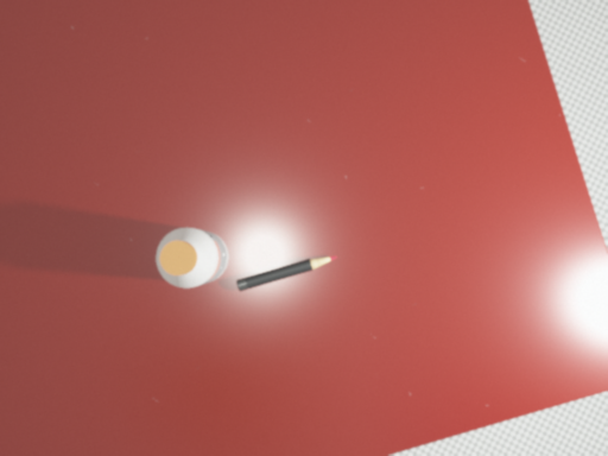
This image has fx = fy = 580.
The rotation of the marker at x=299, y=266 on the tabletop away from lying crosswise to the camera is 16°.
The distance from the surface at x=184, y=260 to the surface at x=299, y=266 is 14.5 cm.
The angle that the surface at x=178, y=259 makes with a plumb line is 90°.
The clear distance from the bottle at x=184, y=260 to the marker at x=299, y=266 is 1.7 cm.
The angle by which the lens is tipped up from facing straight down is 2°.
